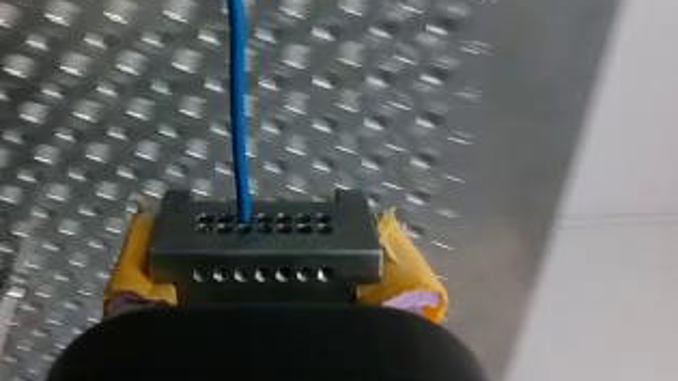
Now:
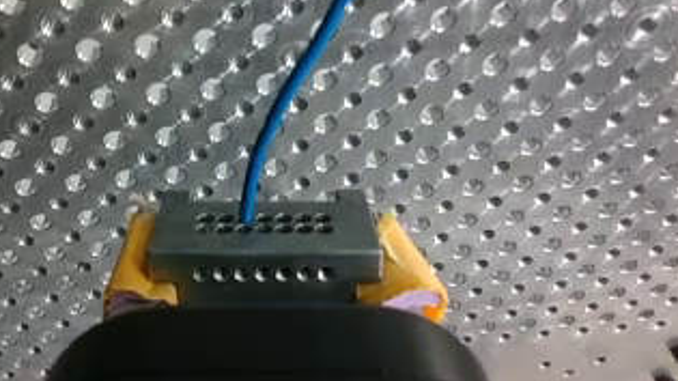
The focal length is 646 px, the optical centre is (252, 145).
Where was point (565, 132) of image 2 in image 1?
hidden
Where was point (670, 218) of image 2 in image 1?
hidden
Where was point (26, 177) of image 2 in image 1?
out of view
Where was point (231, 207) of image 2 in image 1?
on the gripper
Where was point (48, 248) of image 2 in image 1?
out of view
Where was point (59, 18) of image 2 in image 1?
out of view
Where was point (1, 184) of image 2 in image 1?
out of view
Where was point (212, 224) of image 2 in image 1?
on the gripper
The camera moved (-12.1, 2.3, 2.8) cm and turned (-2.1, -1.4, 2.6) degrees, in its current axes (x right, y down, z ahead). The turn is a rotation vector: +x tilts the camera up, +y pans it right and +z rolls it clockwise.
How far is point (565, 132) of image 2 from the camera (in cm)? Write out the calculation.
Same point in image 1: hidden, so can't triangulate
Depth ≈ 25.2 cm
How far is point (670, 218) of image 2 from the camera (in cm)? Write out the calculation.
Same point in image 1: hidden, so can't triangulate
Depth ≈ 28.7 cm
